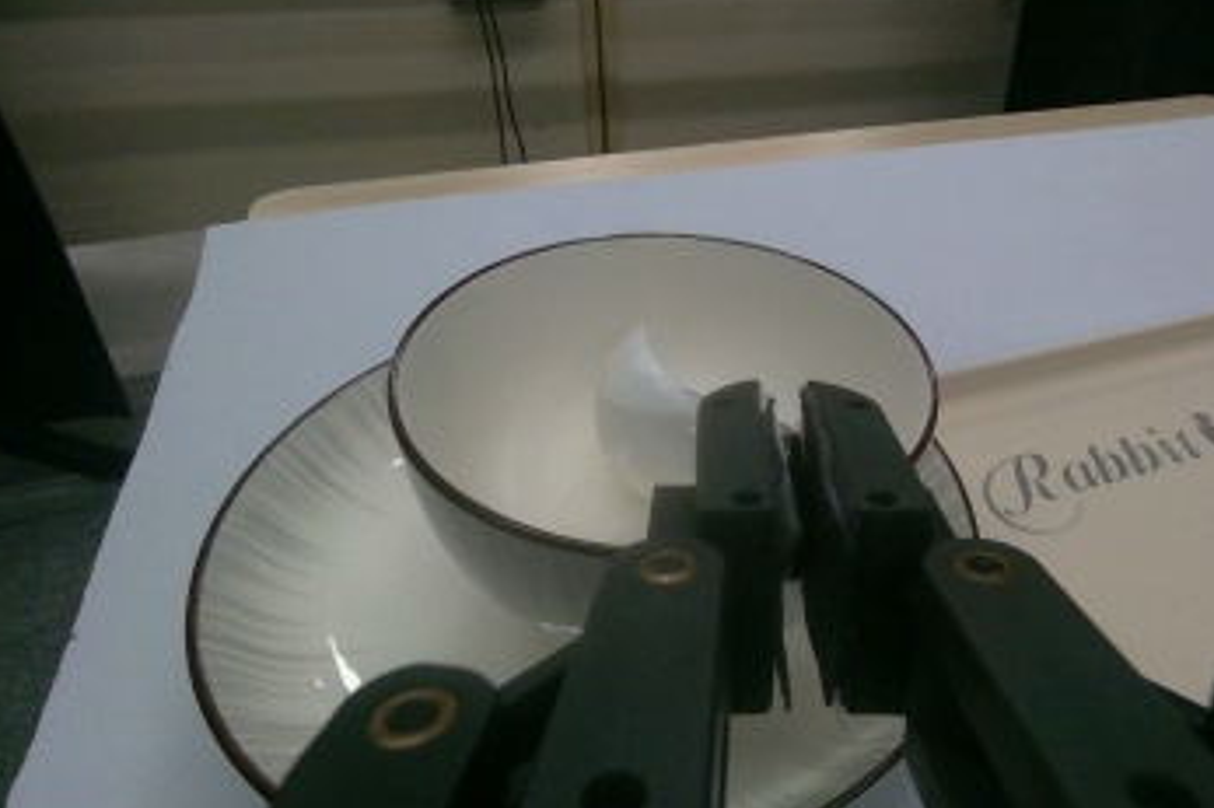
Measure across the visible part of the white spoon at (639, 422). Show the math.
True span: about 2.8 cm
Edge pixels: (606, 450), (684, 385)
Span in the image = sqrt((684 - 606)^2 + (450 - 385)^2) = 102 px
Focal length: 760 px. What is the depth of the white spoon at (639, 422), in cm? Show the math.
Distance from the camera = focal length * true span / span in the image = 760 * 2.8 / 102 = 20.9 cm
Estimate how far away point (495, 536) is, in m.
0.127
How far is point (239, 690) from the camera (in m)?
0.147
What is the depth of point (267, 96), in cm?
119.5
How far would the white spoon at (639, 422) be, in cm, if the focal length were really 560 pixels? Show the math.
Distance from the camera = focal length * true span / span in the image = 560 * 2.8 / 102 = 15.4 cm
